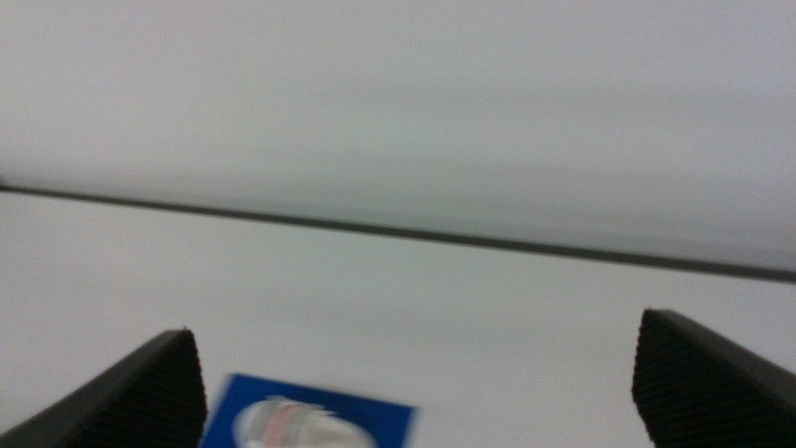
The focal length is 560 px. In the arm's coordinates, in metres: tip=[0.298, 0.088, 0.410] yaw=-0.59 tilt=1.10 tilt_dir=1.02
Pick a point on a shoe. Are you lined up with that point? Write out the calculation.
Shoe: at (292, 424)
Spot straight below the gripper: below the picture
Offset right in the picture ~ -0.133 m
Offset up in the picture ~ 0.157 m
Picture right, in the arm's axes = (cos(yaw), sin(yaw)) = (cos(-0.59), sin(-0.59)) = (0.831, -0.556)
Picture up, in the arm's axes = (-sin(yaw), cos(yaw)) = (0.556, 0.831)
Move = offset right * picture right + offset up * picture up = -0.133 * (0.831, -0.556) + 0.157 * (0.556, 0.831) = (-0.023, 0.204) m
Goal = tip + move = (0.298, 0.088) + (-0.023, 0.204) = (0.275, 0.292) m
Distance to move = sqrt((-0.023)**2 + 0.204**2) = 0.205 m
Lined up (within 0.02 m)? 0.205 >= 0.02, so no
